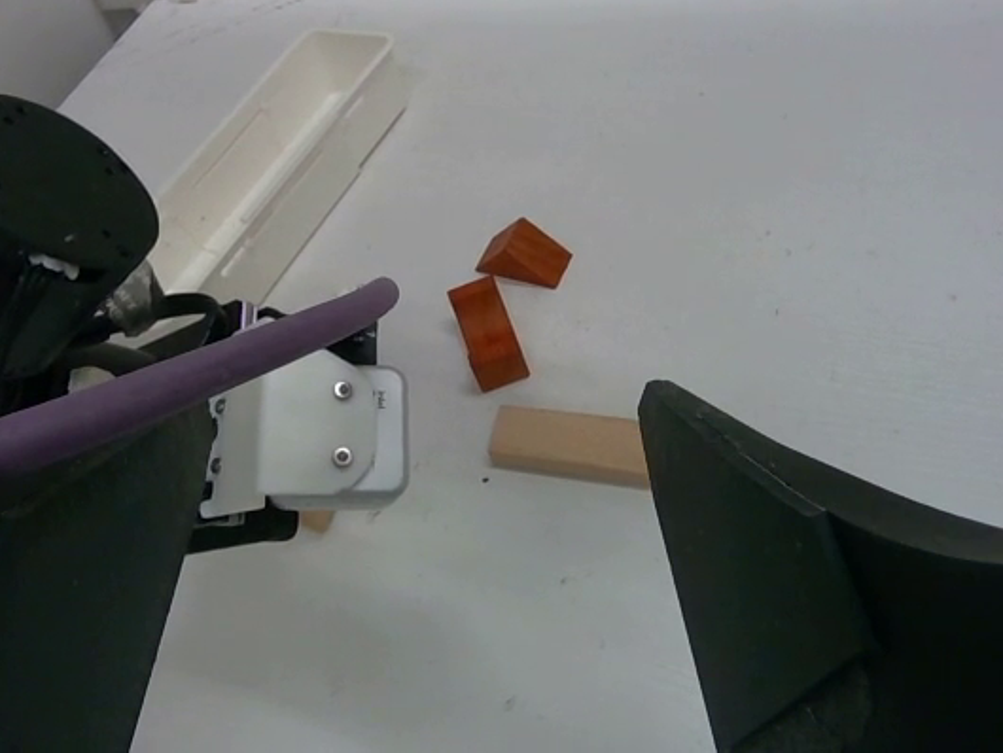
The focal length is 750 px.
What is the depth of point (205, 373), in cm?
10.7
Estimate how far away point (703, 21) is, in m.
0.579
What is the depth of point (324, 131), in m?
0.533
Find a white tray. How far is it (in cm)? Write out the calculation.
Location: (243, 167)
Edges: (224, 123), (333, 205)
Size in the image = √((333 - 224)² + (205 - 123)²) = 136 px
Real size ≈ 10.9 cm
Distance = focal length · real size / size in the image = 750 · 10.9 / 136 = 60.1 cm
